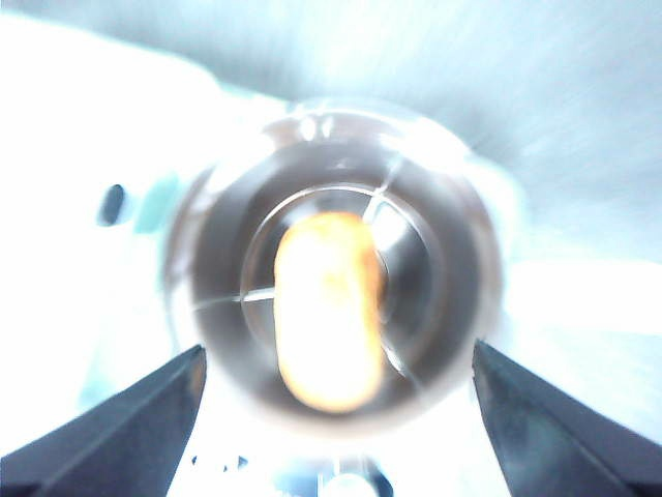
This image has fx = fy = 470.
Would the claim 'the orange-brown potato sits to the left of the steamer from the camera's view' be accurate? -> No
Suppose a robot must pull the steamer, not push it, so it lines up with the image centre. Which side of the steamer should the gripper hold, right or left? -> Right
